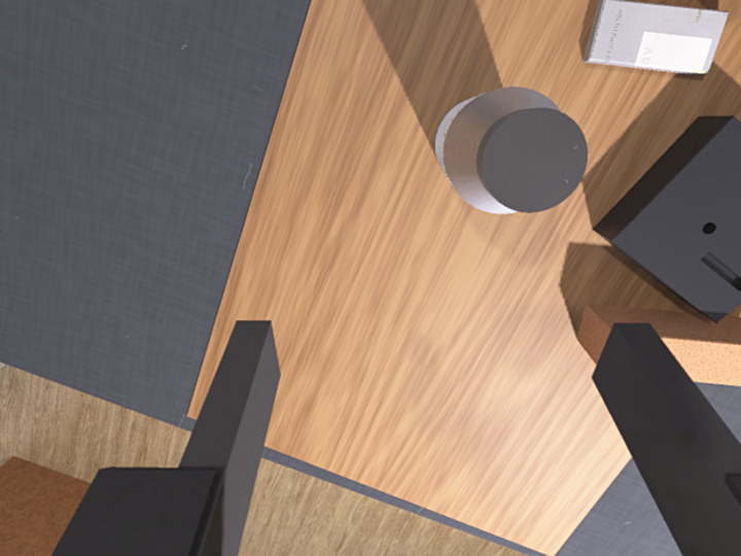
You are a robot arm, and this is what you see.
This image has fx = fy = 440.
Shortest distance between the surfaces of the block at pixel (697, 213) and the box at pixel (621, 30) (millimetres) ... 21 millimeters
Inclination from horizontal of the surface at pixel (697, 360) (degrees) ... 0 degrees
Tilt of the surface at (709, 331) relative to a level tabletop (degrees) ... 90 degrees
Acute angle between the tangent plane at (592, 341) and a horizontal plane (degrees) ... 90 degrees
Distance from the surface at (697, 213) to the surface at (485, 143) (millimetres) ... 165 millimeters
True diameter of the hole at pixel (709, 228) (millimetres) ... 7 millimeters
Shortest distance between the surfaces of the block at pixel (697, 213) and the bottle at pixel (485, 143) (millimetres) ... 64 millimeters
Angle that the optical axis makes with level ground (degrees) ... 70 degrees
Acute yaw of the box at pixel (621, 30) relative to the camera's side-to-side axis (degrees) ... 6 degrees
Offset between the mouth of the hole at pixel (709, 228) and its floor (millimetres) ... 8 millimeters
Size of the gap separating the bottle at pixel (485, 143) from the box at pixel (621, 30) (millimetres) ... 44 millimeters
